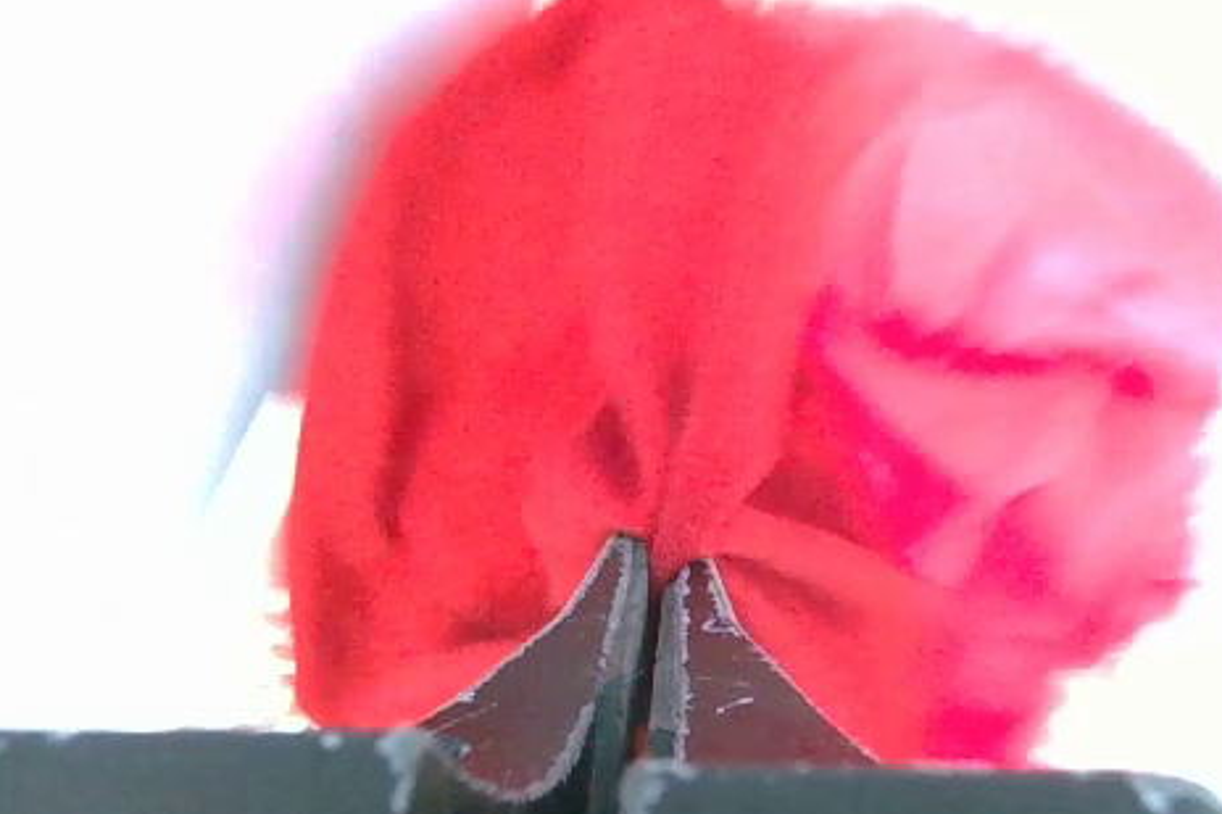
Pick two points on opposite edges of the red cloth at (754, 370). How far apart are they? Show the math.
Actual size ≈ 24.4 cm
Edge pixels: (320, 310), (1196, 433)
Apparent size = √((1196 - 320)² + (433 - 310)²) = 885 px
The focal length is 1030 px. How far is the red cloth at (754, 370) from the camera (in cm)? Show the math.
Distance = focal length · actual size / apparent size = 1030 · 24.4 / 885 = 28.4 cm
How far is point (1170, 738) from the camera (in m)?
0.332
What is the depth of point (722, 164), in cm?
28.4
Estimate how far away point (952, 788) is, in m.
0.033
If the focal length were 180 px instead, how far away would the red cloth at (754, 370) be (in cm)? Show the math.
Distance = focal length · actual size / apparent size = 180 · 24.4 / 885 = 5.0 cm
